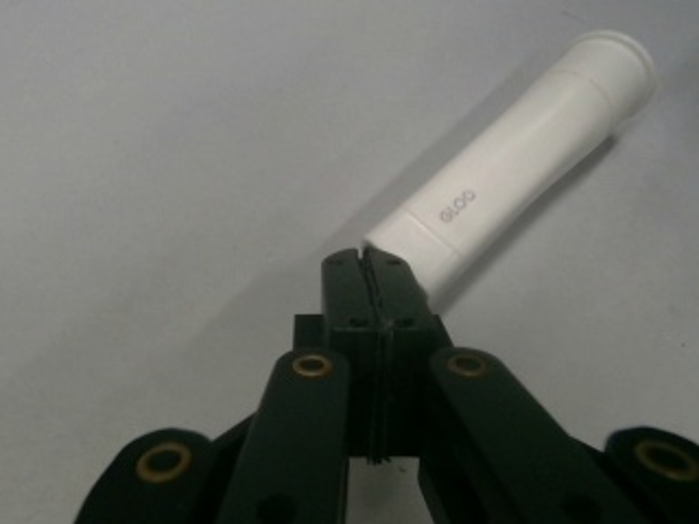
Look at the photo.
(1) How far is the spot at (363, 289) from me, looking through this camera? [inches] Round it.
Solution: Approx. 3in.
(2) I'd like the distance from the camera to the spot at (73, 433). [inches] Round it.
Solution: Approx. 4in.
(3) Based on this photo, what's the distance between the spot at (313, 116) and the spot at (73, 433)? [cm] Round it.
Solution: Approx. 11cm.
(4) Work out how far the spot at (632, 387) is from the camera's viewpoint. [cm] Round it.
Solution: Approx. 12cm.
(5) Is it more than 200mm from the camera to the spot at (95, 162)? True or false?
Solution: False.
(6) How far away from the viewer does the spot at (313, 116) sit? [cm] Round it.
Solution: Approx. 14cm.
